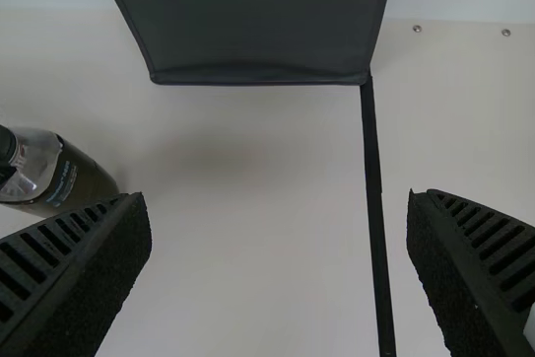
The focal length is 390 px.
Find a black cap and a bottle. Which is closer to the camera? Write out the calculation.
Black cap: pixel (2, 138), depth ~ 29.7 cm
Bottle: pixel (41, 177), depth ~ 32.7 cm
Compare the depths: 29.7 < 32.7
Closer to the camera: black cap
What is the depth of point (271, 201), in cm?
46.0
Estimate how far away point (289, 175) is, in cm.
47.5
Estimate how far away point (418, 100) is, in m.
0.532
